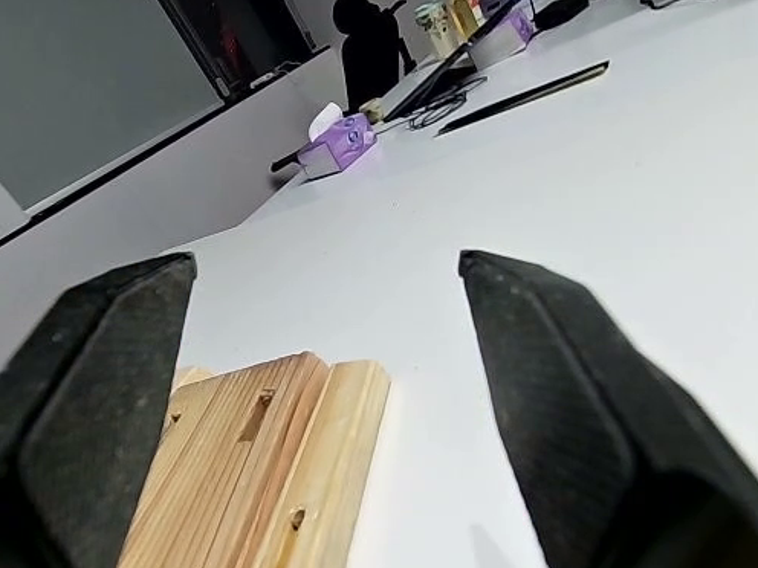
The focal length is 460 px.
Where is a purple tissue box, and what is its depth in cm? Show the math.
Pixel: (346, 141)
Edges: (306, 171), (370, 124)
Apparent span = √((370 − 306)² + (171 − 124)²) = 79 px
Actual span ≈ 14.0 cm
Distance = focal length × actual span / apparent span = 460 × 14.0 / 79 = 81.5 cm
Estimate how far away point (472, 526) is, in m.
0.18
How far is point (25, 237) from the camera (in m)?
1.31
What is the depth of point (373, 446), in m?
0.24
